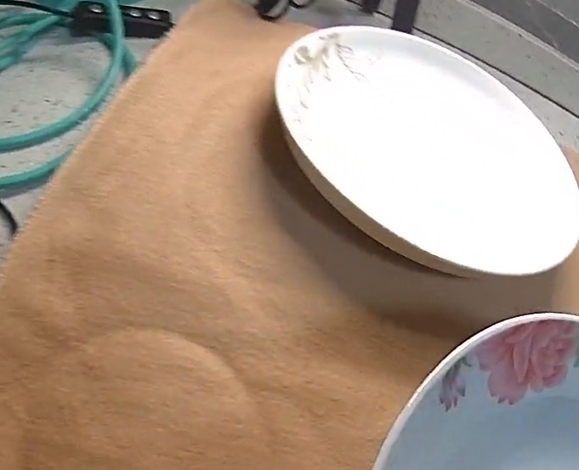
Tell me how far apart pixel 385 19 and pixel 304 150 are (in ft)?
0.98

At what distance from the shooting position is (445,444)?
0.426ft

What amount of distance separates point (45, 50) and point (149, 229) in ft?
0.64

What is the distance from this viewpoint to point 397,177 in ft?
0.88

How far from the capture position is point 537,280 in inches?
10.20

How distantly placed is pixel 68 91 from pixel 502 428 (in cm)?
29.4

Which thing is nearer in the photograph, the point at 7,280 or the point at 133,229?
the point at 7,280

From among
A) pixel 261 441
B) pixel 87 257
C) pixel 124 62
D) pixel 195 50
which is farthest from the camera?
pixel 124 62

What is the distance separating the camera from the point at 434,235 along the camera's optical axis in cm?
24.8

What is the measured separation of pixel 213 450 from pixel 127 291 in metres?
0.07

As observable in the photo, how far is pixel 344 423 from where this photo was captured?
0.19 metres

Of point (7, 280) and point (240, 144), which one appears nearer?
point (7, 280)

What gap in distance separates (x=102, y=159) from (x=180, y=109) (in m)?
0.05

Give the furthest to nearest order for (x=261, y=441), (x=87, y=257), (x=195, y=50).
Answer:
(x=195, y=50) → (x=87, y=257) → (x=261, y=441)

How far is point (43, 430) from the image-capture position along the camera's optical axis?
15.5cm

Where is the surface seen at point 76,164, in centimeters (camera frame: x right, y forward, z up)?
(-9.1, 21.0, 3.4)

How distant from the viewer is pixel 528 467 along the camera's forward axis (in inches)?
5.63

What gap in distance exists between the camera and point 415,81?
314 millimetres

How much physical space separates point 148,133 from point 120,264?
70 millimetres

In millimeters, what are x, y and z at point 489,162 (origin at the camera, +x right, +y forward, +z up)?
(116, 295, 47)

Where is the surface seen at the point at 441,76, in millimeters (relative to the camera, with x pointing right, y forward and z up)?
(91, 315, 105)

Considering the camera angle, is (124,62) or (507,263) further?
(124,62)

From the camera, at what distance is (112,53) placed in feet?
0.97
